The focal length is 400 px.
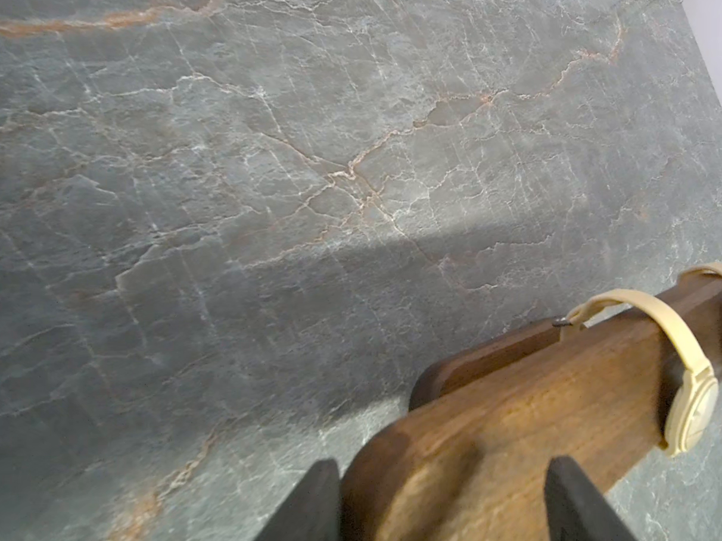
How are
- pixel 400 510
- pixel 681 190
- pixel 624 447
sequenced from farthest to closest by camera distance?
pixel 681 190
pixel 624 447
pixel 400 510

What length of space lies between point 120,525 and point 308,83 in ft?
0.605

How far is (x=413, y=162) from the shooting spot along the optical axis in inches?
8.91

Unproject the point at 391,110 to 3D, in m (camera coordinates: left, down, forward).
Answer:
(-0.019, -0.086, 0.229)

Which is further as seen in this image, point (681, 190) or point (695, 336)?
point (681, 190)

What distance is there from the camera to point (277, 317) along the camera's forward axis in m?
0.180

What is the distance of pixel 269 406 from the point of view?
0.560 ft

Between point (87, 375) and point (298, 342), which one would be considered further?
point (298, 342)

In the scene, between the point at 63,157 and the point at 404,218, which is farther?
the point at 404,218

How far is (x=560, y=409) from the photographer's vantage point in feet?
0.396

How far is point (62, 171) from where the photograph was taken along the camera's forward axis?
164 millimetres

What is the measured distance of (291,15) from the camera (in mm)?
217

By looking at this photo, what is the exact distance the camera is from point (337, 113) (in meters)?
0.214

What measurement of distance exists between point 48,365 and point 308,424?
87 mm

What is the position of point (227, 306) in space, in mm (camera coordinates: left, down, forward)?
(51, 13, 174)

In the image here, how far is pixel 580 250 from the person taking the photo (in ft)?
0.881

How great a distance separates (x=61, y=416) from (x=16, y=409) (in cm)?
1.1

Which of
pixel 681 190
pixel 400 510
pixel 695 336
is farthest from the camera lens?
pixel 681 190

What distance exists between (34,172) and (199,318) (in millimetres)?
71

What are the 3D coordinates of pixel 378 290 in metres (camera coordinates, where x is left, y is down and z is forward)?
(-0.010, 0.009, 0.200)

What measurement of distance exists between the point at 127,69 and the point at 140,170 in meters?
0.041

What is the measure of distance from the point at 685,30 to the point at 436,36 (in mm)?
473

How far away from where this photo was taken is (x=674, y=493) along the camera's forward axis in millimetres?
251
